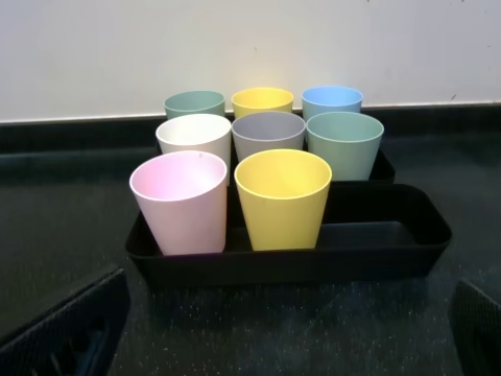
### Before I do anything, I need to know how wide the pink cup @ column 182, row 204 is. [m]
0.066 meters.

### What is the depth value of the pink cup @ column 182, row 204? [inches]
9.4 inches.

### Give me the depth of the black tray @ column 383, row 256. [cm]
26.4 centimeters.

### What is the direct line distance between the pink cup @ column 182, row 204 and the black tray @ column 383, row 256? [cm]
15.8 centimeters.

